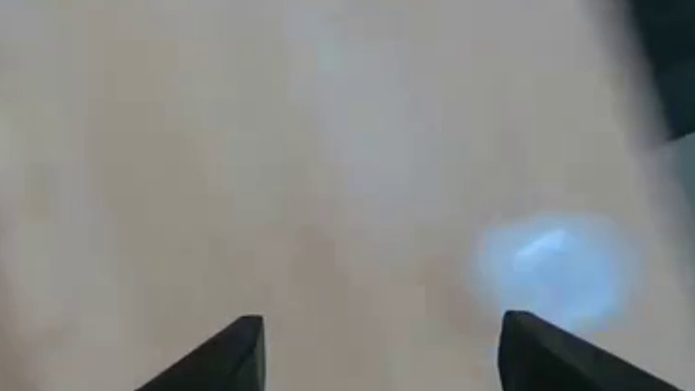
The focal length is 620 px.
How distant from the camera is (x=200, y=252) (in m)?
0.372

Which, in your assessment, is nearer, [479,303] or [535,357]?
[535,357]

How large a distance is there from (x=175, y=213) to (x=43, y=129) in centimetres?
9.7

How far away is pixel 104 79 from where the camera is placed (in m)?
0.378

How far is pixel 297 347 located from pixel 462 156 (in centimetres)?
9.7

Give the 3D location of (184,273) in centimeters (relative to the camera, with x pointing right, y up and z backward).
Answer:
(-9.9, -4.7, -37.2)

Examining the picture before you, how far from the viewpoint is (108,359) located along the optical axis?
370mm

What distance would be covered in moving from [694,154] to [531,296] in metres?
0.989

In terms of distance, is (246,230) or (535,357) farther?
(246,230)

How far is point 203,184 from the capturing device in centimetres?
37.4

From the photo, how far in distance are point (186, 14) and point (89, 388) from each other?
230mm

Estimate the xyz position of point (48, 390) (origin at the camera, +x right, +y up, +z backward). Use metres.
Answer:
(-0.185, -0.120, -0.369)

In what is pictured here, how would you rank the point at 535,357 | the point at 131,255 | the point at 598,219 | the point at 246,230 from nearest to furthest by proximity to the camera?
the point at 535,357, the point at 598,219, the point at 246,230, the point at 131,255

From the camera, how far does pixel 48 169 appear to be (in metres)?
0.376

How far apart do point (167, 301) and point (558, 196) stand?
243 mm

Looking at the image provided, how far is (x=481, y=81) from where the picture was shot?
0.776ft

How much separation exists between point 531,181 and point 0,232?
0.316 metres

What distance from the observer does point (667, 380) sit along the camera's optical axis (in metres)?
0.234

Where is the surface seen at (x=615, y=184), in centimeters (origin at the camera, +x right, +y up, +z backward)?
(9.8, 0.4, -23.1)

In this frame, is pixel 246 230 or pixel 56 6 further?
pixel 56 6

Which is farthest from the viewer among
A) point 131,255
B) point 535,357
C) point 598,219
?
point 131,255

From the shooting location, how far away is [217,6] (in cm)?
31.3

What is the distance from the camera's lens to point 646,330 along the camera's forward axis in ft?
0.746
